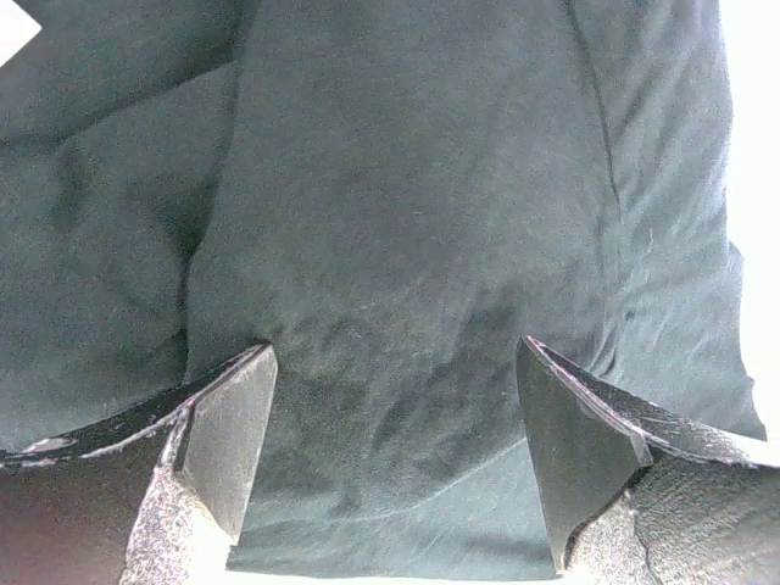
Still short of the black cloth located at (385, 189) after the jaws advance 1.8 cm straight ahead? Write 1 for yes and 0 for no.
1
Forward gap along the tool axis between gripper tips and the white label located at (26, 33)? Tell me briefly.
Looks like 1.5 cm.
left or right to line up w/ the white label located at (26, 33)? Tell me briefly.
Left, no doubt.
